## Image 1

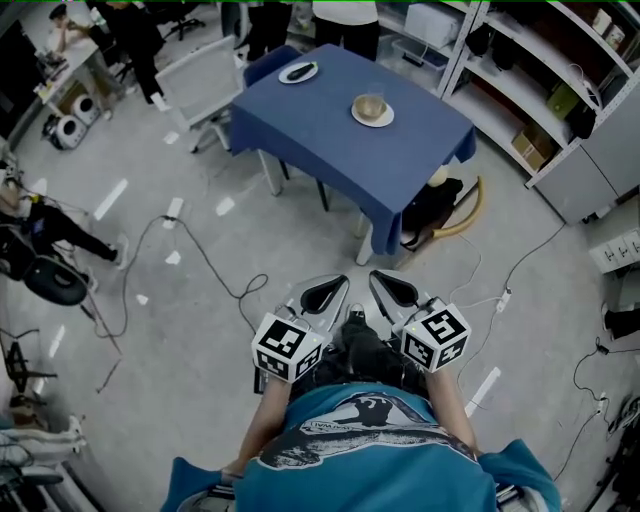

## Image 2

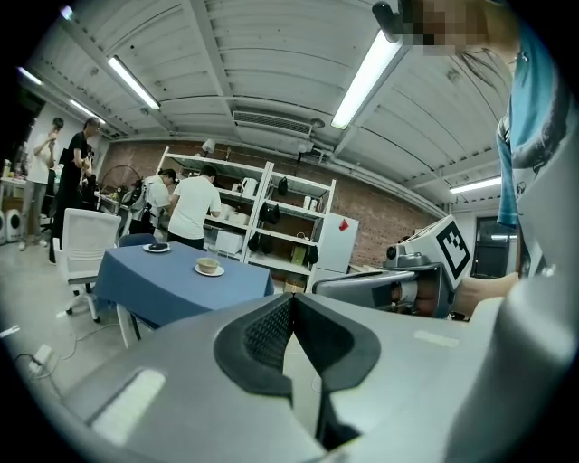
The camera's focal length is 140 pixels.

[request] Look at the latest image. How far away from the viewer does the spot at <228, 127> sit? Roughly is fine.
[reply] 8 feet
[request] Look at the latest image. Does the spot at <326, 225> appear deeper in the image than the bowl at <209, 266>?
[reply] yes
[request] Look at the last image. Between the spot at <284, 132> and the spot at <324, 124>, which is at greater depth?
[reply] the spot at <284, 132>
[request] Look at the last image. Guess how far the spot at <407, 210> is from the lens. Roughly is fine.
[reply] 9 feet
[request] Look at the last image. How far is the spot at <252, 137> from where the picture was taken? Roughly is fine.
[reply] 7 feet
